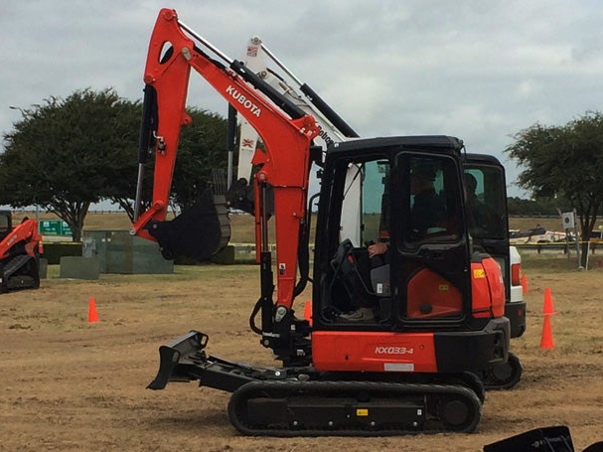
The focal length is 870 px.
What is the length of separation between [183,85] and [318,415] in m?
3.63

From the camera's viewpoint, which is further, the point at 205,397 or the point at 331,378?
the point at 205,397

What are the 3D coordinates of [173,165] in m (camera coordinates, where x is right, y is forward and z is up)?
(-1.31, 8.93, 0.62)

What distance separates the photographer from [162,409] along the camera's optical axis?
355 inches

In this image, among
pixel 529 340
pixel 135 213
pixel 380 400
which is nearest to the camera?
pixel 380 400

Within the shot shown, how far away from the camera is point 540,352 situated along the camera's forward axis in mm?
12684

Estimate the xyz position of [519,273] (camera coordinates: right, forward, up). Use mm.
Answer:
(2756, 11073, -604)

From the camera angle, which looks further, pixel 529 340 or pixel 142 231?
pixel 529 340

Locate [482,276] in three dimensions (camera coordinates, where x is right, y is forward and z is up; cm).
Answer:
(157, 758, -44)

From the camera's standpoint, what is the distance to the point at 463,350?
24.0ft

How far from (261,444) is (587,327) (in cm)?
984

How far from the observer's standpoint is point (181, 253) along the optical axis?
8608mm

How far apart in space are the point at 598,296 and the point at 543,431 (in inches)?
741

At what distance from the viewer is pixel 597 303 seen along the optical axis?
66.4 ft

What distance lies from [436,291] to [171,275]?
2677 centimetres

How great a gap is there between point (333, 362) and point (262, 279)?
1.29m

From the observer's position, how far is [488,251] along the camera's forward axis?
1098cm

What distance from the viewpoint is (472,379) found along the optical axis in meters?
7.91

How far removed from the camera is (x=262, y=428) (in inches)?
300

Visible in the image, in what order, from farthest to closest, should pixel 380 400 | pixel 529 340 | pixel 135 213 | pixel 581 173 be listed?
1. pixel 581 173
2. pixel 529 340
3. pixel 135 213
4. pixel 380 400

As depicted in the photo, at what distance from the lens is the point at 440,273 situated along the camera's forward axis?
24.1 ft

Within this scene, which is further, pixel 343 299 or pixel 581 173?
pixel 581 173

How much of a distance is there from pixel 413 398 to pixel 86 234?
2900 centimetres
